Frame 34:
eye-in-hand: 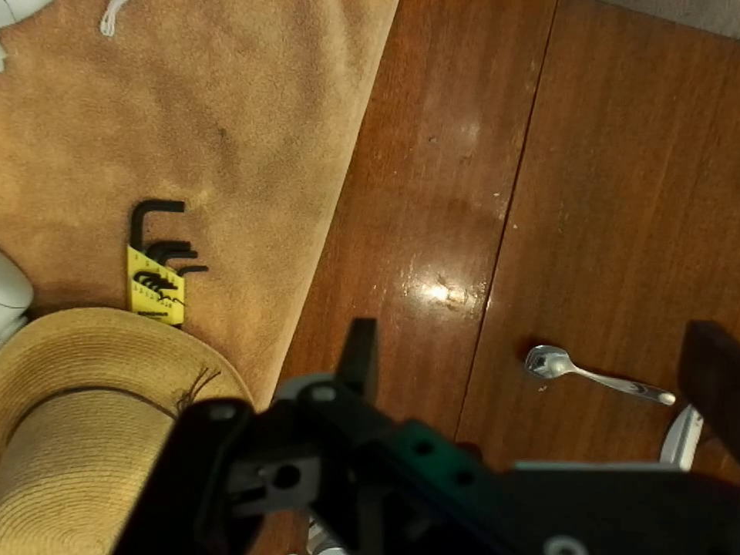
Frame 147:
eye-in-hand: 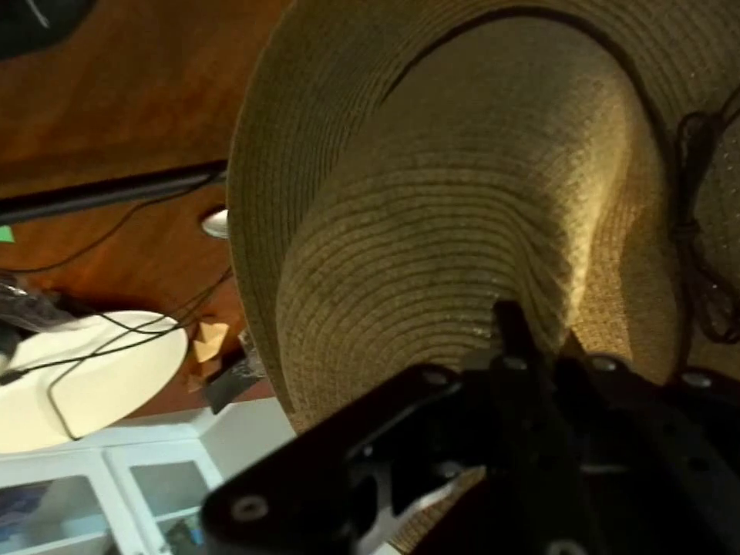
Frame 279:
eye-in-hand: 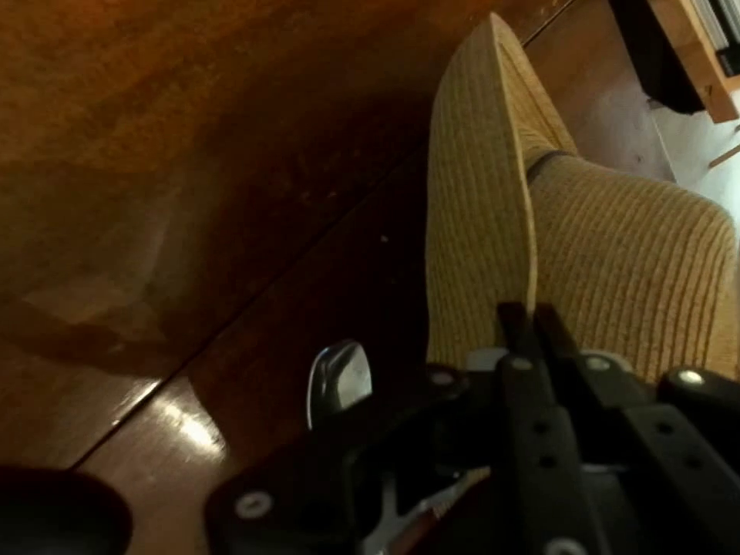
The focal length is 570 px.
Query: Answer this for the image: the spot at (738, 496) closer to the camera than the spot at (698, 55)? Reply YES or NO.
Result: YES
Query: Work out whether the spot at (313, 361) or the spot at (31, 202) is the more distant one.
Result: spot at (313, 361)
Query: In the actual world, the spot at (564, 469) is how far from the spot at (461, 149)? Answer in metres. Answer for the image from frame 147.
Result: 0.100
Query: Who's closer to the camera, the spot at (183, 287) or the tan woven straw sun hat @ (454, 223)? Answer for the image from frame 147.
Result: tan woven straw sun hat @ (454, 223)
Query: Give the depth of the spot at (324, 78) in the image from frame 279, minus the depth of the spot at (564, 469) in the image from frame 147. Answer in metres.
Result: 0.218
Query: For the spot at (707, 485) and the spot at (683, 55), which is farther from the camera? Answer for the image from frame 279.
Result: spot at (683, 55)
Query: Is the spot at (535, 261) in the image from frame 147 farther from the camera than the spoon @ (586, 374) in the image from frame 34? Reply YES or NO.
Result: NO
